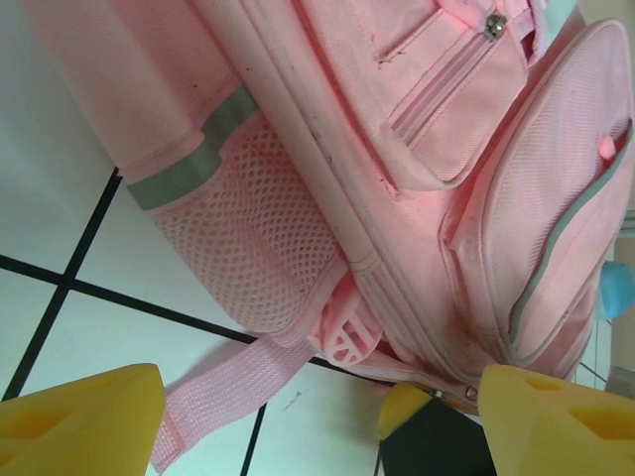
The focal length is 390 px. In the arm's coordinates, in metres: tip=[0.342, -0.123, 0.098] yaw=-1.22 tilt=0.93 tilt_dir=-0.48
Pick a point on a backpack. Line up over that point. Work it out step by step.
Backpack: pixel (397, 149)
Where the gripper would land: (165, 342)
Offset right in the image ≈ 0.046 m
Offset up in the image ≈ 0.070 m
Image right, in the arm's axes = (cos(yaw), sin(yaw)) = (cos(-1.22), sin(-1.22)) = (0.344, -0.939)
Image up, in the arm's axes = (-sin(yaw), cos(yaw)) = (0.939, 0.344)
Move = offset right · image right + offset up · image up = 0.046 · (0.344, -0.939) + 0.070 · (0.939, 0.344) = (0.082, -0.019) m
Target = tip + move = (0.342, -0.123) + (0.082, -0.019) = (0.424, -0.142) m
Length of the move = √(0.082² + (-0.019)²) = 0.084 m
Lined up before the move (within 0.02 m)? 0.084 ≥ 0.02, so no
